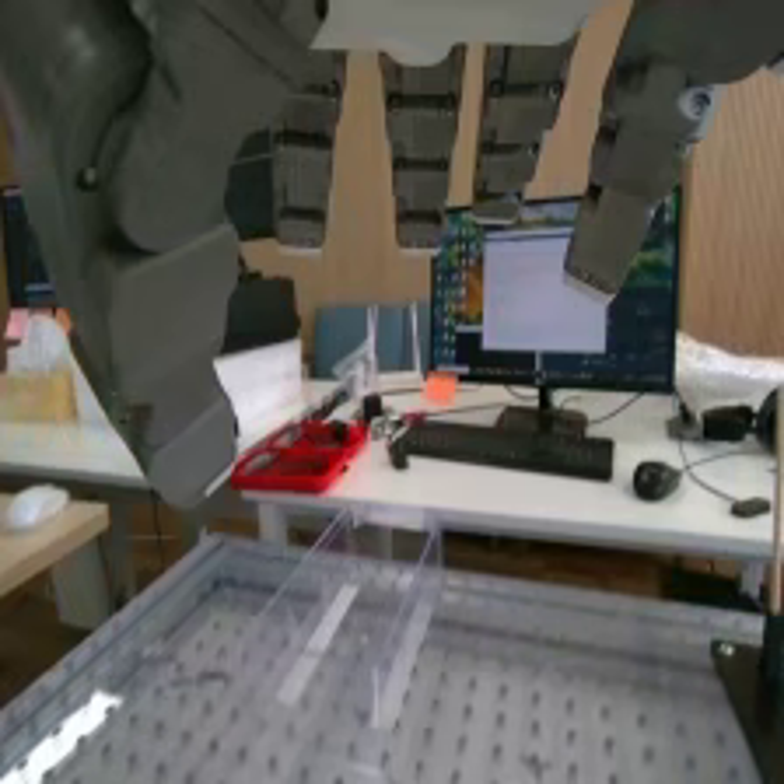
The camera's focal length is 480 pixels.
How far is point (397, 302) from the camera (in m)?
2.988
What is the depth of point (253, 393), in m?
1.306
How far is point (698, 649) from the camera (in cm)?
40.2
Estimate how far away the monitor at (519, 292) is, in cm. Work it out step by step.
Physical span ≈ 53.9 cm
Edge pixels: (432, 292), (677, 292)
Span in the image = 677 - 432 = 245 px
Distance from the camera = focal length * physical span / span in the image = 480 * 53.9 / 245 = 105.6 cm
